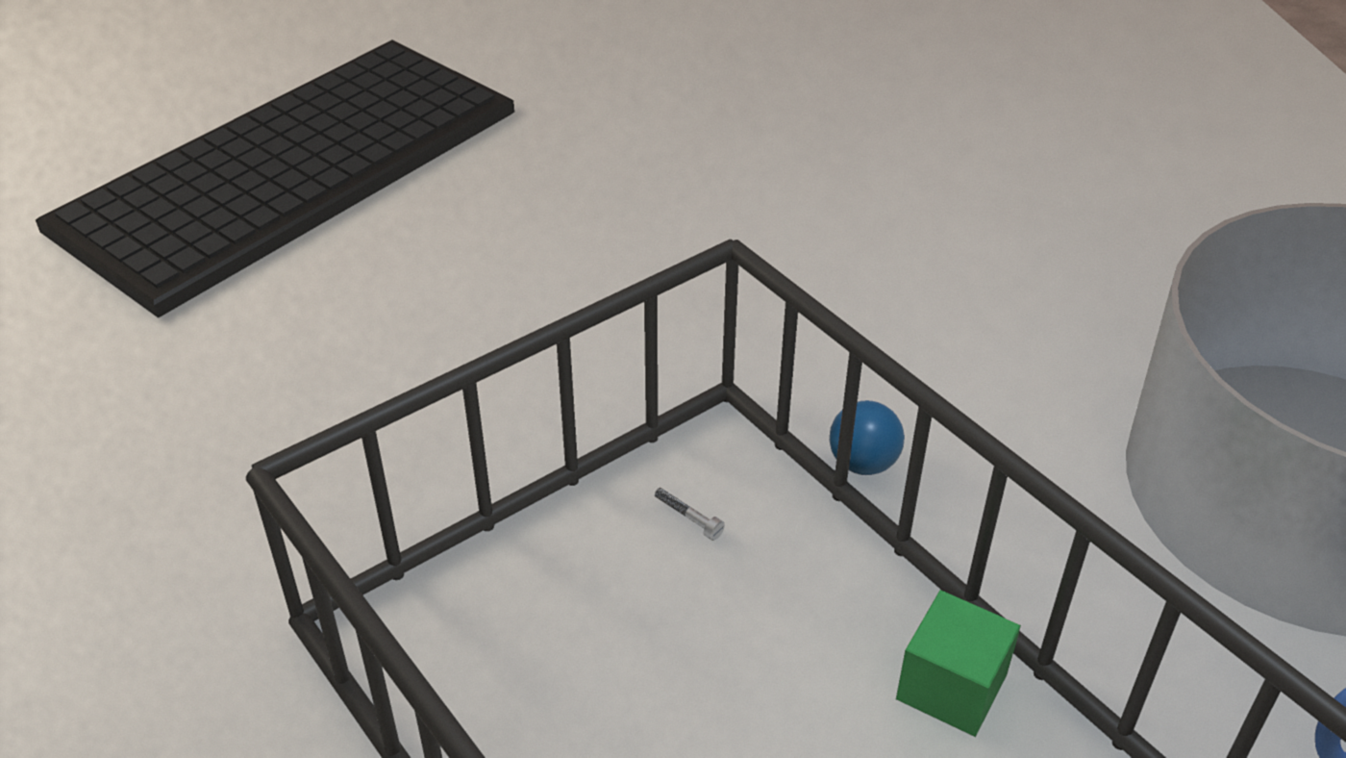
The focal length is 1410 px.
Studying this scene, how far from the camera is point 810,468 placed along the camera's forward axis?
0.748 m

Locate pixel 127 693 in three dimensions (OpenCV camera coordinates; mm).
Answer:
(-254, 146, 655)

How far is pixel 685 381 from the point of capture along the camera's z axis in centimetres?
81.1

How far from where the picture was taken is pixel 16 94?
103.4 cm

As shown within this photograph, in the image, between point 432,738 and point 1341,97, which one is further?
point 1341,97

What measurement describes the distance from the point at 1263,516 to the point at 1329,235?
0.618 feet

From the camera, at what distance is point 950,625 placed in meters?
0.636

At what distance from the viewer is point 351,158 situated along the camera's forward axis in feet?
3.101

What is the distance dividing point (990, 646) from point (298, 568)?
0.341 m

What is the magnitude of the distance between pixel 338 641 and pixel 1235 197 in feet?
2.162

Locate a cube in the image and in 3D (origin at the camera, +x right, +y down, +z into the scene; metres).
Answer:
[957,662], at (0.125, 0.125, 0.621)

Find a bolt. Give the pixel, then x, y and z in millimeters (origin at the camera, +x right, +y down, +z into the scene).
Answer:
(705, 522), at (16, 74, 722)

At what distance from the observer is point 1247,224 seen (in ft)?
2.431

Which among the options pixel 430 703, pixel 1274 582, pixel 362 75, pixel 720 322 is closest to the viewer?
pixel 430 703

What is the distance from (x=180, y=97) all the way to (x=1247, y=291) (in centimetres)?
74.1

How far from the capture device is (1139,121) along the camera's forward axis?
3.321 ft

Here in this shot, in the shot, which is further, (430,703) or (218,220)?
(218,220)

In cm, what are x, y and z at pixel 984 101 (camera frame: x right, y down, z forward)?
(22.8, -20.3, 103.1)

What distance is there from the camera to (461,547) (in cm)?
72.0
